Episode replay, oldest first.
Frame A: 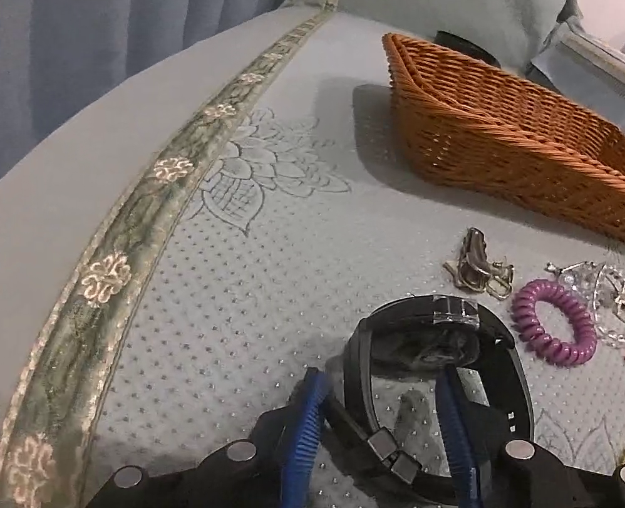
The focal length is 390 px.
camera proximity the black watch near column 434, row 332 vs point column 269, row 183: the black watch near column 434, row 332
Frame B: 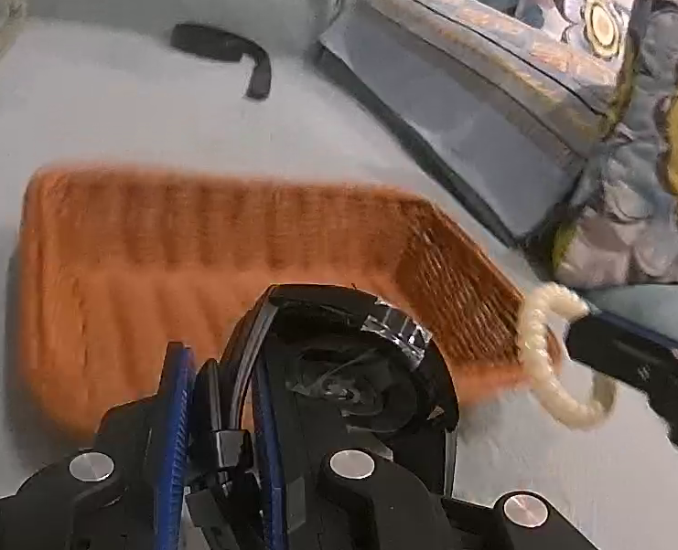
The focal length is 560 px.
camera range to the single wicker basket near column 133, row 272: 33.1 centimeters
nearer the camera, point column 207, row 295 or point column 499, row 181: point column 207, row 295
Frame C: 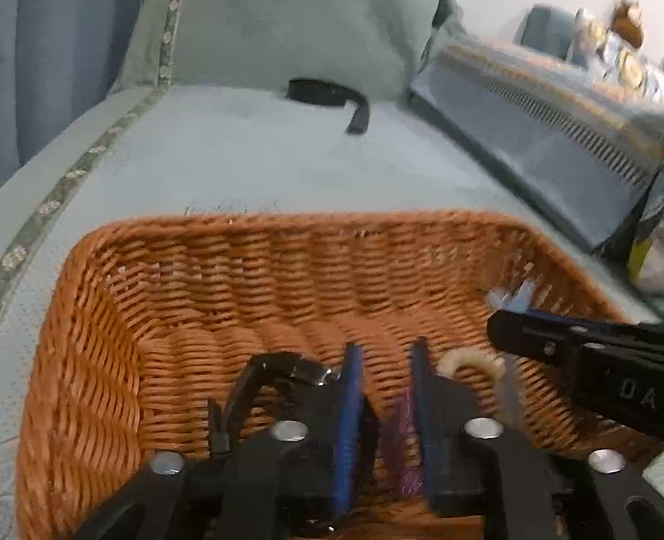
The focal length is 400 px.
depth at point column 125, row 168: 40.3 centimeters
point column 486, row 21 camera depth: 105.9 centimeters
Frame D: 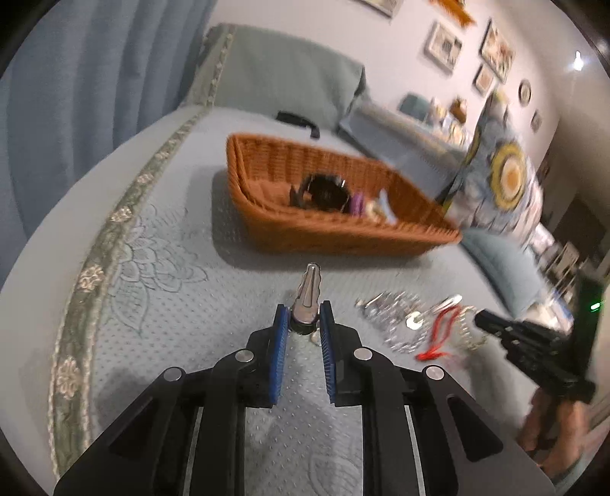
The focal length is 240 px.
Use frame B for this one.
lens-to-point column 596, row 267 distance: 53.8 centimeters
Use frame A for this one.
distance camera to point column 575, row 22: 85.7 centimeters
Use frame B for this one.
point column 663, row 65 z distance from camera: 46.6 centimeters
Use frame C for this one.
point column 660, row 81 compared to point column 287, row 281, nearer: point column 287, row 281
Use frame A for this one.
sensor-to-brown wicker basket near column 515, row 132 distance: 18.3 centimeters
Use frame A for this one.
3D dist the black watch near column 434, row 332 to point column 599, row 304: 15.7 centimeters
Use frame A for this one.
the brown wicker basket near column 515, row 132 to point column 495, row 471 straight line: 18.0 centimeters
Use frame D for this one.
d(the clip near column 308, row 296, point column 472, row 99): 209.6 centimeters
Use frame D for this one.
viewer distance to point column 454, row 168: 50.8 centimeters
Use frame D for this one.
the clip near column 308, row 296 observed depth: 12.7 centimeters
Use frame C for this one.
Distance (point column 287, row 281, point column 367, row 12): 91.0 centimeters
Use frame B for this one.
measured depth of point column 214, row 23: 101.6 centimeters
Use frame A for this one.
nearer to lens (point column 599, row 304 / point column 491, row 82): point column 599, row 304
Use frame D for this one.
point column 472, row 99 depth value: 118.8 centimeters
